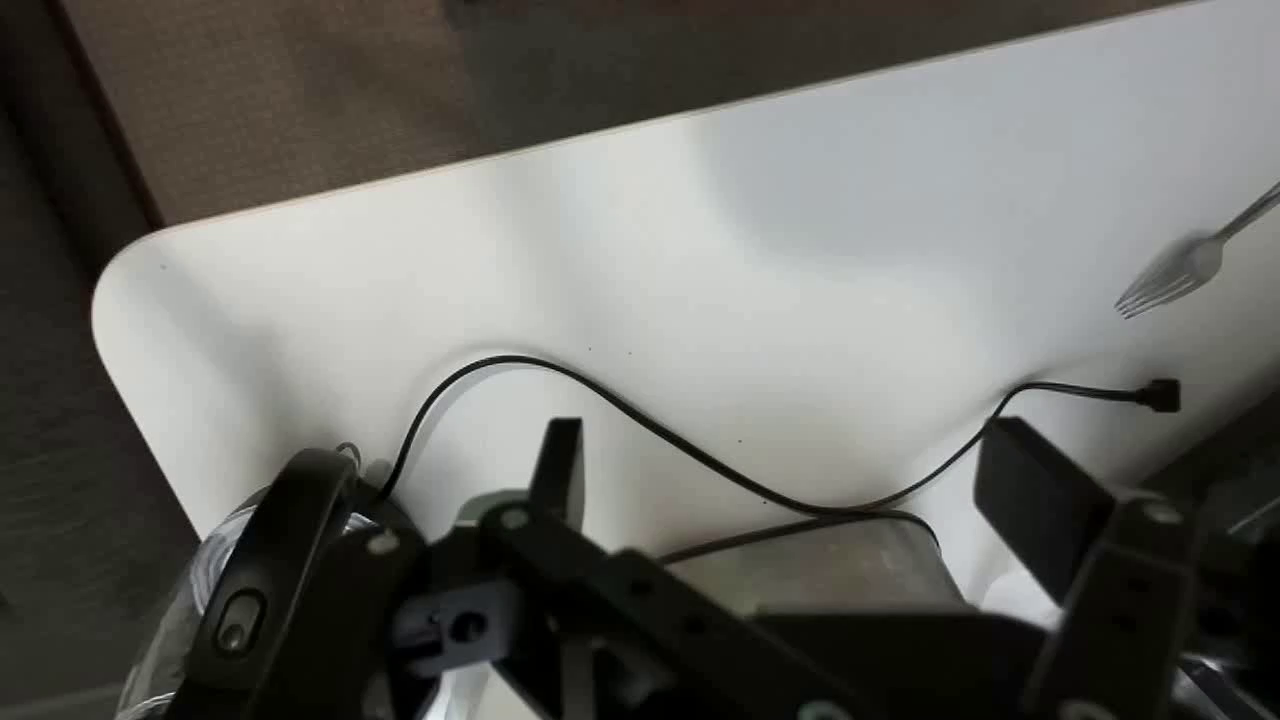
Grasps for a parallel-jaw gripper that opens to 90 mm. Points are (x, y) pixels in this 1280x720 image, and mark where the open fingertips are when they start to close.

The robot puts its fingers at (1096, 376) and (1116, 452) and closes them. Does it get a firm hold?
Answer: No

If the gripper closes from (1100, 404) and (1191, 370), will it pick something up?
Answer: Yes

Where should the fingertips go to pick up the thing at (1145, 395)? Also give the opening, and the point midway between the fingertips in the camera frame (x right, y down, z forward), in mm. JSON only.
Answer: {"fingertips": [[1132, 414], [1177, 366]], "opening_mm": 47, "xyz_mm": [389, 20, 560]}

